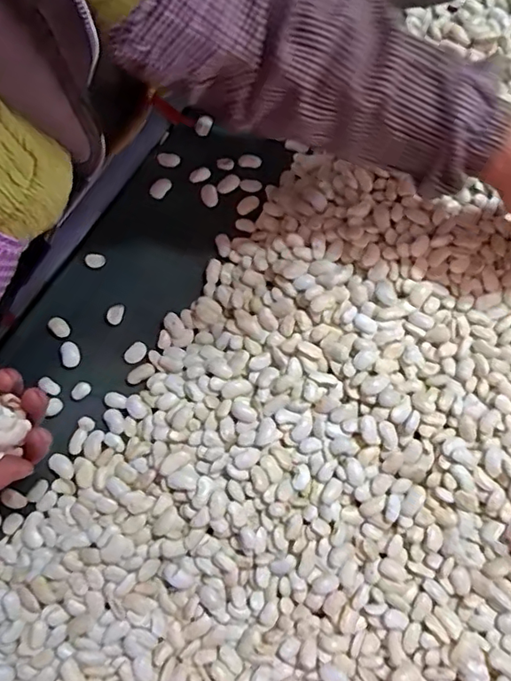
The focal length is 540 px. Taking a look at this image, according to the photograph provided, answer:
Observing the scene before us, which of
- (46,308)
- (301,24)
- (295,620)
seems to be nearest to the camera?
(301,24)

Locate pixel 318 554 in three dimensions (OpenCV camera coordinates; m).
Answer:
(0.047, 0.159, 0.403)

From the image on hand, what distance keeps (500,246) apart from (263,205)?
0.20m

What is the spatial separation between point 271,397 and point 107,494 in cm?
14.5

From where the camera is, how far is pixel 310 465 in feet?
1.36

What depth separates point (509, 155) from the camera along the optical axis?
0.35m

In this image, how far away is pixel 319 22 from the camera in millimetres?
311

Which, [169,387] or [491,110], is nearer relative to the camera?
[491,110]

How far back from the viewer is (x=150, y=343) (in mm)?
445

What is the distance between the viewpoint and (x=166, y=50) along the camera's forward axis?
11.80 inches

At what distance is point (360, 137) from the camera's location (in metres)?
0.36

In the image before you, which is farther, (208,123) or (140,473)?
(208,123)

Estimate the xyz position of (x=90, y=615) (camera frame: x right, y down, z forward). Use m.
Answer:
(-0.118, 0.197, 0.390)

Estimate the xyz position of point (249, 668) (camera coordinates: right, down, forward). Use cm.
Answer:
(-0.4, 24.1, 40.1)

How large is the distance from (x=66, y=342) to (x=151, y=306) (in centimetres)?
7.3

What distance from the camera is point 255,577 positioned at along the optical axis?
0.40m

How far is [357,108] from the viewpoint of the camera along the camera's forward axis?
0.33 meters

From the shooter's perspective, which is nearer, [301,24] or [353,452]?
[301,24]

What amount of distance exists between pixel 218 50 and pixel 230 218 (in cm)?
16.9

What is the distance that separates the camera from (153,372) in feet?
1.44

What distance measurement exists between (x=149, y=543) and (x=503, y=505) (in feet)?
0.87

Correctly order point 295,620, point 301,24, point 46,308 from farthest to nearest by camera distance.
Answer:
1. point 46,308
2. point 295,620
3. point 301,24

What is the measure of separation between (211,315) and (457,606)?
0.935 feet
